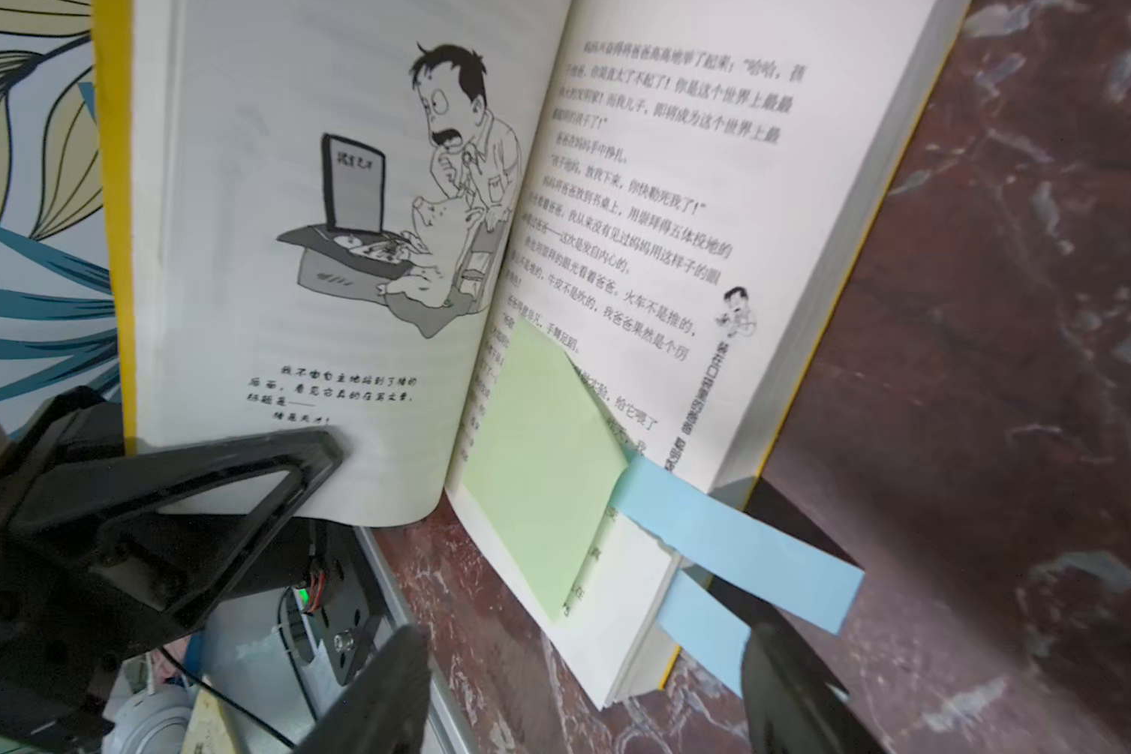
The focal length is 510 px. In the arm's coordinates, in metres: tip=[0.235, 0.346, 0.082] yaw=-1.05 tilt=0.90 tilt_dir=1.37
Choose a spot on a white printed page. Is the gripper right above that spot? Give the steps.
White printed page: pixel (367, 46)
Where the gripper would land: (738, 575)
Offset right in the picture ≈ -0.065 m
Offset up in the picture ≈ 0.134 m
Picture right, in the arm's axes = (cos(yaw), sin(yaw)) = (cos(-1.05), sin(-1.05)) = (0.498, -0.867)
Picture up, in the arm's axes = (-sin(yaw), cos(yaw)) = (0.867, 0.498)
Move = offset right × picture right + offset up × picture up = -0.065 × (0.498, -0.867) + 0.134 × (0.867, 0.498) = (0.084, 0.123) m
Target = tip + move = (0.235, 0.346) + (0.084, 0.123) = (0.319, 0.469) m
Distance to move = √(0.084² + 0.123²) = 0.149 m
Lined up (within 0.02 m)? 0.149 ≥ 0.02, so no
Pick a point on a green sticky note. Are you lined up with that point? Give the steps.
Green sticky note: pixel (547, 461)
Where the gripper would land: (738, 575)
Offset right in the picture ≈ -0.073 m
Offset up in the picture ≈ 0.023 m
Picture right, in the arm's axes = (cos(yaw), sin(yaw)) = (cos(-1.05), sin(-1.05)) = (0.498, -0.867)
Picture up, in the arm's axes = (-sin(yaw), cos(yaw)) = (0.867, 0.498)
Move = offset right × picture right + offset up × picture up = -0.073 × (0.498, -0.867) + 0.023 × (0.867, 0.498) = (-0.016, 0.075) m
Target = tip + move = (0.235, 0.346) + (-0.016, 0.075) = (0.219, 0.421) m
Distance to move = √((-0.016)² + 0.075²) = 0.077 m
Lined up (within 0.02 m)? 0.077 ≥ 0.02, so no
